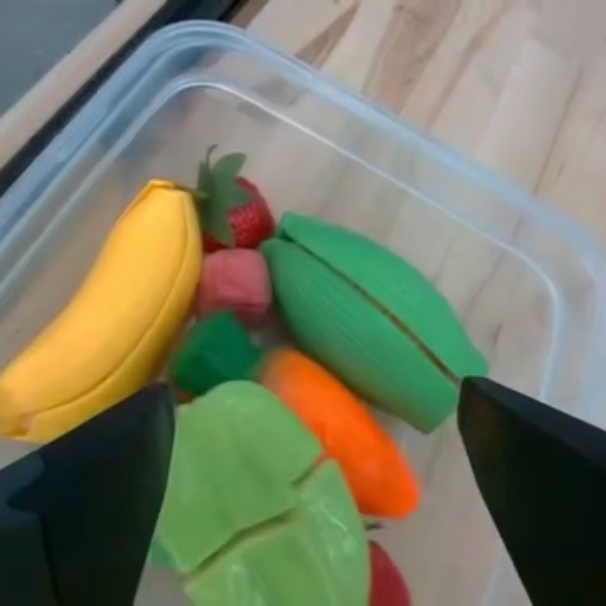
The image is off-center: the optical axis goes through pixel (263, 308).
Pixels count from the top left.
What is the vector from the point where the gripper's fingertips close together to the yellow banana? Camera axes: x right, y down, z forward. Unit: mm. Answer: -60, -4, 50
